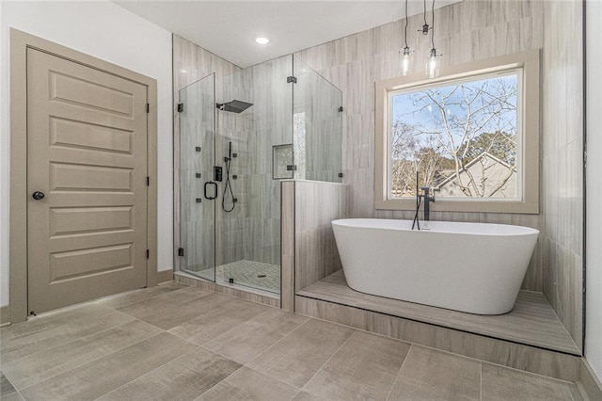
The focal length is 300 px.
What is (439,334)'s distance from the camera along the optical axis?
74.0 inches

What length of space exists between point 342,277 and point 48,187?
104 inches

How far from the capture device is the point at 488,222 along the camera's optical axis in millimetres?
2689

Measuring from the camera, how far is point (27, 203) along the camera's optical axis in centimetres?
230

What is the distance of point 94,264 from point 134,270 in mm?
379

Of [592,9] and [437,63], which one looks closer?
[592,9]

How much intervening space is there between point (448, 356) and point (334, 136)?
226 centimetres

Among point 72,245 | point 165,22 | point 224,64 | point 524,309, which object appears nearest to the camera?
point 524,309

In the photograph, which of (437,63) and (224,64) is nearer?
(437,63)

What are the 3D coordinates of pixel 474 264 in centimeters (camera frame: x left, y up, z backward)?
(-115, -43, -200)

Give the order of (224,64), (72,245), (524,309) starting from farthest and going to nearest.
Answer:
(224,64)
(72,245)
(524,309)

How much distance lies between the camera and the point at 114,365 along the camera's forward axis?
66.4 inches

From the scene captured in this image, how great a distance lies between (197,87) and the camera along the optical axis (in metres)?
3.32

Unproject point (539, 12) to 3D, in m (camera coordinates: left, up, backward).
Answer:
(-1.96, 1.54, -2.47)

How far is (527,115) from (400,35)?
142 centimetres

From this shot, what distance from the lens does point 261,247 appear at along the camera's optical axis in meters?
2.75

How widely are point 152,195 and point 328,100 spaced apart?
2.11 m

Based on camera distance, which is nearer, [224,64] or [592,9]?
[592,9]

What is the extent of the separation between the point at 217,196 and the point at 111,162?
101 centimetres

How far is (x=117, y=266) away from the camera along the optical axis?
289 centimetres

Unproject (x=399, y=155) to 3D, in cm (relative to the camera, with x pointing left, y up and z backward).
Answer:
(-104, 47, -320)

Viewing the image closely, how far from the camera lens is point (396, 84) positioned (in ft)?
10.1

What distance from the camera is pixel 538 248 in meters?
2.51
